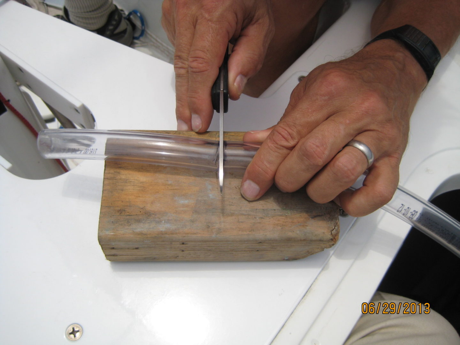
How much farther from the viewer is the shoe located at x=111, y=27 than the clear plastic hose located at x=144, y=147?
27.8 centimetres
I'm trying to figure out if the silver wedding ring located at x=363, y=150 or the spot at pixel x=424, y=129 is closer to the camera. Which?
the silver wedding ring located at x=363, y=150
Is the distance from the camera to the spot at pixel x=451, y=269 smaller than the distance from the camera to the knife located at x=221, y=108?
no
